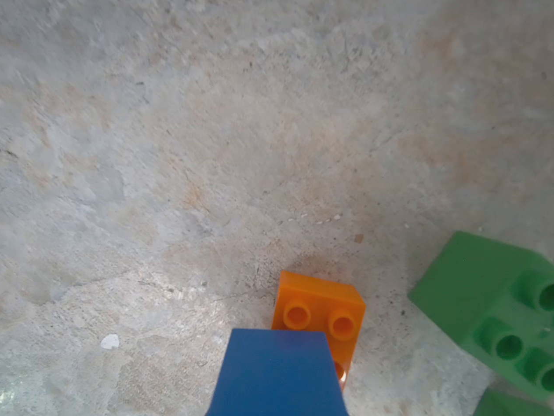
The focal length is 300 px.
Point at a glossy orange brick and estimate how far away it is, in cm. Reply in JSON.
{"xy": [318, 304], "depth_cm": 10.4}
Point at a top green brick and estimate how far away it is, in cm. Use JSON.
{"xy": [511, 308], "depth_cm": 8.5}
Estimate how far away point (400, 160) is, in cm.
11.2
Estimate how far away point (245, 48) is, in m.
0.11
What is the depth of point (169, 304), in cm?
12.9
